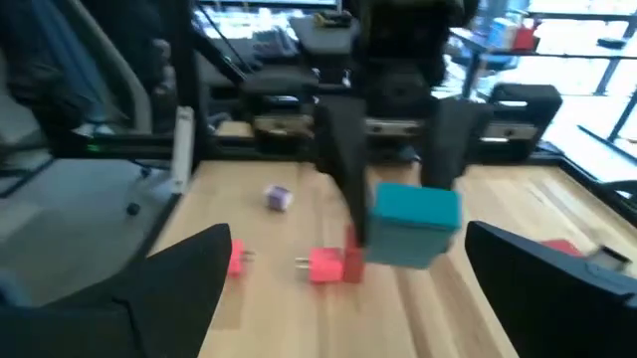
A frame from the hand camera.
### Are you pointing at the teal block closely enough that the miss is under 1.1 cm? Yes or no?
No.

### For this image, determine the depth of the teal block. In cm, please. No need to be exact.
12

